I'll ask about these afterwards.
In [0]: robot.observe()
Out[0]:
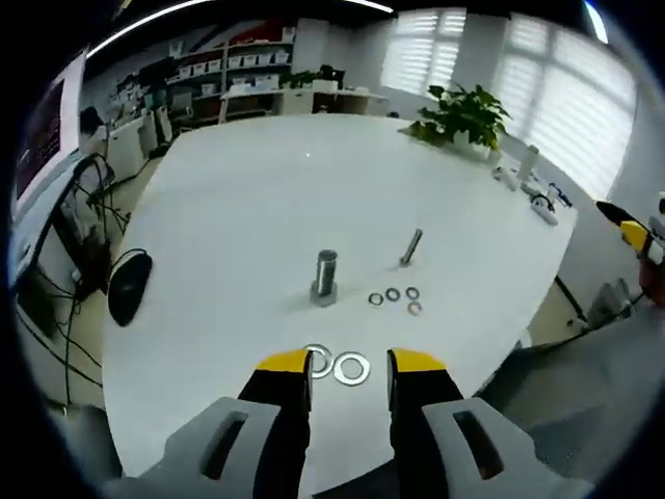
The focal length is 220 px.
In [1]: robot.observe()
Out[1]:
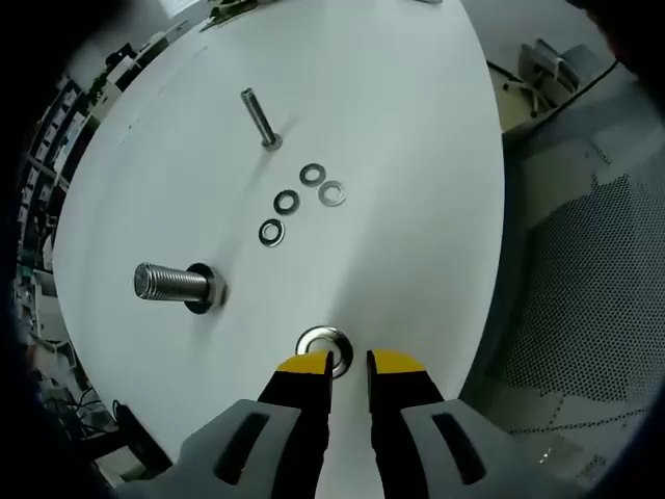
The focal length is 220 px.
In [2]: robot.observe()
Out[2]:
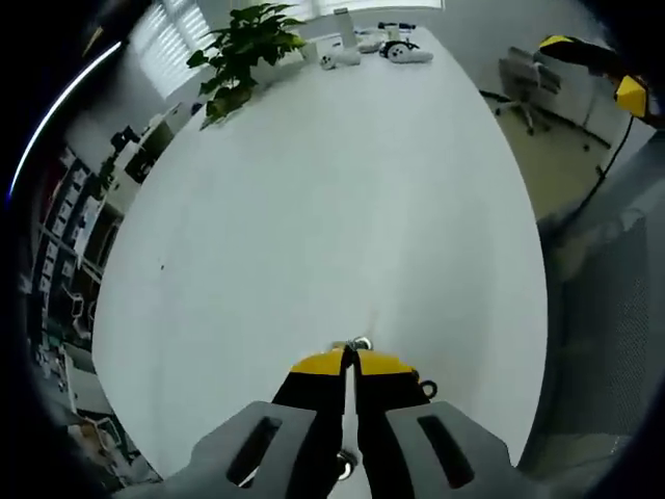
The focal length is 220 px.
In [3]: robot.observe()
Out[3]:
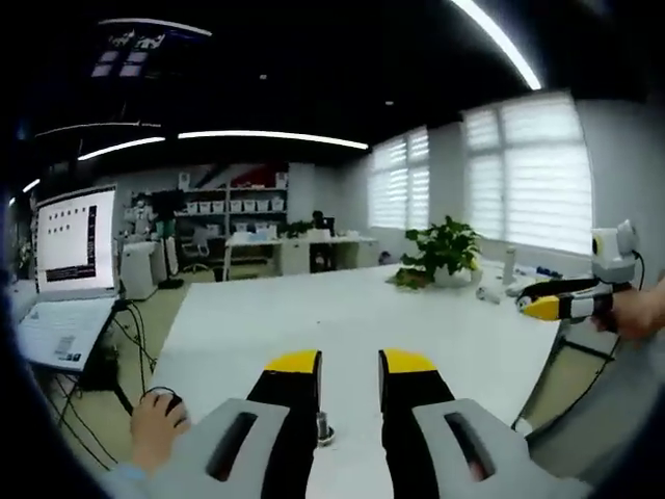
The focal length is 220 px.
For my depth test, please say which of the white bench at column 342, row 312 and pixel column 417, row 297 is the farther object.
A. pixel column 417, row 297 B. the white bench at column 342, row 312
A
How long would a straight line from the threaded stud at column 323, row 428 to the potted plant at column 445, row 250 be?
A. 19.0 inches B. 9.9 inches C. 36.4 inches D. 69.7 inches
C
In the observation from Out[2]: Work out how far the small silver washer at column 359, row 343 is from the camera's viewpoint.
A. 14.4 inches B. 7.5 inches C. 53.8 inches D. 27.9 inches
B
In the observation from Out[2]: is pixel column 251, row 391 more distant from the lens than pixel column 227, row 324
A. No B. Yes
A
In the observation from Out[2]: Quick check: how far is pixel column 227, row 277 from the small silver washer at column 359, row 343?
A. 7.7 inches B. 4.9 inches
A
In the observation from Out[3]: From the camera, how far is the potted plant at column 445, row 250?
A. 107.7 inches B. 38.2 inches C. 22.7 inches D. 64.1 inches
B
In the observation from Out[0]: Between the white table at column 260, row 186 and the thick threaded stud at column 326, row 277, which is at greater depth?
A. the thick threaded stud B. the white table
B
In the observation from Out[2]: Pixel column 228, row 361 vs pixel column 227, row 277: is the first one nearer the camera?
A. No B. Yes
B
